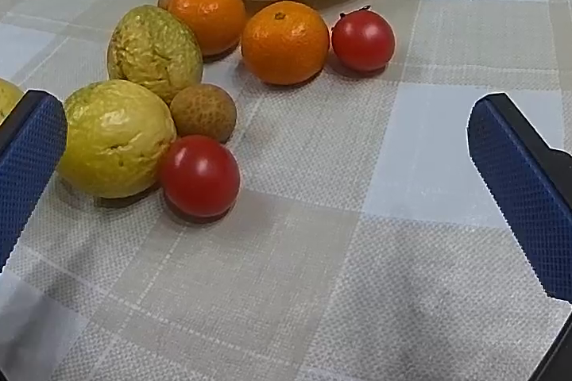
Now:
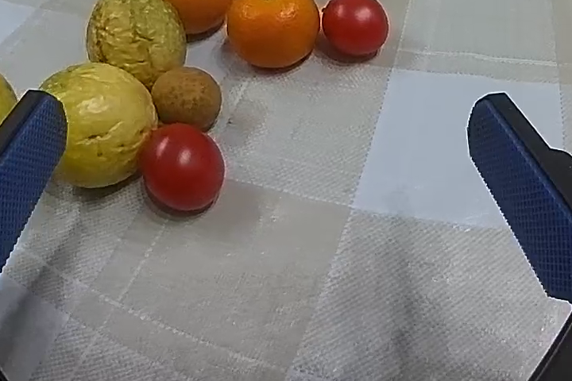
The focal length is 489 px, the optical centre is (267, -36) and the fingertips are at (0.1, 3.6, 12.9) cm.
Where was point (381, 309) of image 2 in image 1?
[388, 308]
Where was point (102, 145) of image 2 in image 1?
[124, 155]
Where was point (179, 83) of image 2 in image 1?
[196, 99]
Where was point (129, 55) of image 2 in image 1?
[148, 74]
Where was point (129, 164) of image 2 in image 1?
[149, 174]
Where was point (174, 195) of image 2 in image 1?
[191, 203]
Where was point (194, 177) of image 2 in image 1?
[211, 185]
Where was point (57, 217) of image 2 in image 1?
[77, 228]
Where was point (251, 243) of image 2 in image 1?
[264, 248]
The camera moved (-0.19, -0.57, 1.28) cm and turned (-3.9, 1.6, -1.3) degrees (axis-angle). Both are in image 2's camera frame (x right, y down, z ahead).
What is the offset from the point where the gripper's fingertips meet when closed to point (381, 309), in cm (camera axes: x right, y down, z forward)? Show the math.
In image 1: (388, 308)
Lens distortion: large, but it mostly cancels out here
With the camera's turn undone = (388, 308) rotated by (3.9, -1.6, 1.3) degrees = (362, 261)
Disparity in y = 261 - 309 = -48 px
Pixels from centre = 261 - (-36) = 297 px
Depth = (focal length · move down - pixels from centre · move ahead) / disparity = (489 · (-0.57) - 297 · 1.28) / (-48) = (-278.73 - 380.16) / (-48) = -658.89 / (-48) = 13.7 cm
Right of the camera ≈ 4.0 cm
Down from the camera ≈ 12.1 cm
Offset = (right, down, depth) - fingertips = (4.0, 12.1, 13.7) - (0.1, 3.6, 12.9) = (3.9, 8.5, 0.8) cm
Between the fingers? no
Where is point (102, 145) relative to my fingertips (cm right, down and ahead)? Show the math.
In image 1: (124, 155)
Lens distortion: large, but it mostly cancels out here
With the camera's turn undone = (124, 155) rotated by (3.9, -1.6, 1.3) degrees = (109, 116)
Disparity in y = 116 - 145 = -29 px
Pixels from centre = 116 - (-36) = 152 px
Depth = (focal length · move down - pixels from centre · move ahead) / disparity = (489 · (-0.57) - 152 · 1.28) / (-29) = (-278.73 - 194.56) / (-29) = -473.29 / (-29) = 16.3 cm
Right of the camera ≈ -6.0 cm
Down from the camera ≈ 6.6 cm
Offset = (right, down, depth) - fingertips = (-6.0, 6.6, 16.3) - (0.1, 3.6, 12.9) = (-6.1, 3.0, 3.4) cm
Between the fingers? no
